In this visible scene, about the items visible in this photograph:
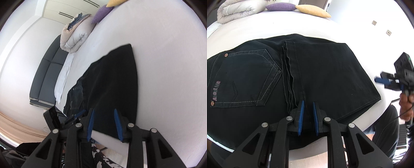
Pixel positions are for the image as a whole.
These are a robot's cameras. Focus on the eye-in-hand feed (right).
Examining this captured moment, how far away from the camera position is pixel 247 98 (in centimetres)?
11.5

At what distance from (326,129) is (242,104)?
0.480ft

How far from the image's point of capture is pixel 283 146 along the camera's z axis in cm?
4.3

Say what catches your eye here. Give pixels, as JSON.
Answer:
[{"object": "dark denim pants", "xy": [310, 72]}, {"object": "white bed", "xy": [284, 27]}]

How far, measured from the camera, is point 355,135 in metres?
0.05

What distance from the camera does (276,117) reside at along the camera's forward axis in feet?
0.39

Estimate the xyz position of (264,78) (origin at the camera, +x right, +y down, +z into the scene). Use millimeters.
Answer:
(-88, -12, 142)

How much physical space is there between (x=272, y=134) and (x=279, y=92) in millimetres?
85

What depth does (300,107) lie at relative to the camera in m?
0.11

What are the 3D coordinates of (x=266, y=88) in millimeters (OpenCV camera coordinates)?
(-79, 7, 135)

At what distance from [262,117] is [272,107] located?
0.03 metres

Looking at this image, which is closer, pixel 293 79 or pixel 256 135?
pixel 256 135

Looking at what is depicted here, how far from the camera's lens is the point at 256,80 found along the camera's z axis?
0.448 ft

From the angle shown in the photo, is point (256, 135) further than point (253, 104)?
No

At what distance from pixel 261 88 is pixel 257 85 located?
1.3 centimetres

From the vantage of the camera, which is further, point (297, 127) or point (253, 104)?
point (253, 104)

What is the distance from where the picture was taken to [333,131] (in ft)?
0.20

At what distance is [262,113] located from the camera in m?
0.12
